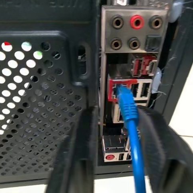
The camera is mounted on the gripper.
depth of the surface at [32, 77] (centimetres)	10.5
3D distance between the surface at [176, 53] and the surface at [155, 154] (centimetres)	6.9
depth at the surface at [140, 112] (centimetres)	8.8
the surface at [44, 19] distance from viewpoint (centimetres)	8.3
the surface at [77, 80] distance from viewpoint (centimetres)	10.9
depth of the surface at [176, 53] (centimetres)	10.0
the surface at [32, 77] → the surface at [77, 80] length (centimetres)	3.0
the surface at [61, 156] distance from lens (centimetres)	6.4
